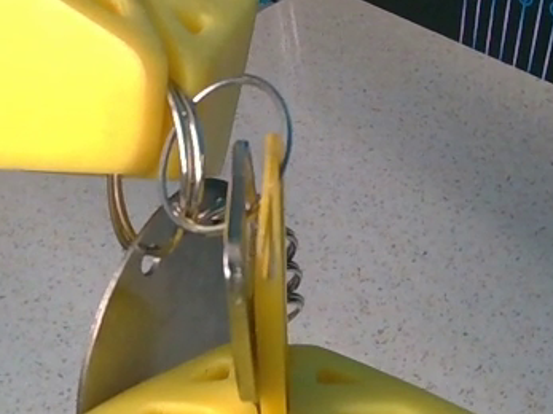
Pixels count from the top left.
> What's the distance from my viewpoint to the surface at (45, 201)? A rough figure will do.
~25 inches
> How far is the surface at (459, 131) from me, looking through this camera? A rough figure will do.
~25 inches
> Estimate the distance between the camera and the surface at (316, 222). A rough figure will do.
~23 inches
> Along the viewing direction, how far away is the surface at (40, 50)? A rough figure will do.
~3 inches
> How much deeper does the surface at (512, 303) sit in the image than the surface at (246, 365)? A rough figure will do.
~17 inches
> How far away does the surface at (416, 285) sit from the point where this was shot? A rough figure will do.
~20 inches
